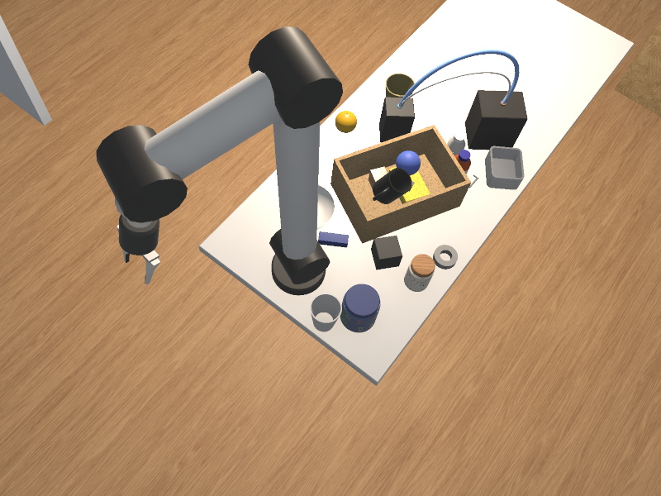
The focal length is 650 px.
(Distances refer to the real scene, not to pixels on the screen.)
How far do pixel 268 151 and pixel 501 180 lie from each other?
4.439 ft

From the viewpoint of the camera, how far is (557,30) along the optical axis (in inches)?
83.41

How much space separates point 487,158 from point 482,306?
3.058ft

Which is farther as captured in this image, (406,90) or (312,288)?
(406,90)

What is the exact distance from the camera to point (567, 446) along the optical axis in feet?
7.81

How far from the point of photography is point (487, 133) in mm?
1806

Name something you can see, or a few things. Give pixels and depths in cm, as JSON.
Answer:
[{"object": "cup", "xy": [325, 311], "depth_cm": 160.5}, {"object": "block", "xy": [333, 239], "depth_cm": 168.3}, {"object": "cube", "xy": [386, 252], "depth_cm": 163.3}, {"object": "mug", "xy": [386, 188], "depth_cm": 163.3}]

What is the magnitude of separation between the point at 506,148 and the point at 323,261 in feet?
2.17

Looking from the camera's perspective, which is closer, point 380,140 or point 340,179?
point 340,179

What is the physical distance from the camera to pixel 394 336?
5.240ft

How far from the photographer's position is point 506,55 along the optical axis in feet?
5.47

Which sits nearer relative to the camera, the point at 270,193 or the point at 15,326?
the point at 270,193

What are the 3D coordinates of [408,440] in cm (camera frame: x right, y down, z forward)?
(28.3, 69.6, 235.2)

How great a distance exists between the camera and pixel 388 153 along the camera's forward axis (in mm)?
1760

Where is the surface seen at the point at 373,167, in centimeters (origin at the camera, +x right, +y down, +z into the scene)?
(12.0, -22.2, 179.1)

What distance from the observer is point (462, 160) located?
1730mm

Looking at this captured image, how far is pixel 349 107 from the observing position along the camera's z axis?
75.38 inches

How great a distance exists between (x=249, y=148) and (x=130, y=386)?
3.741 ft
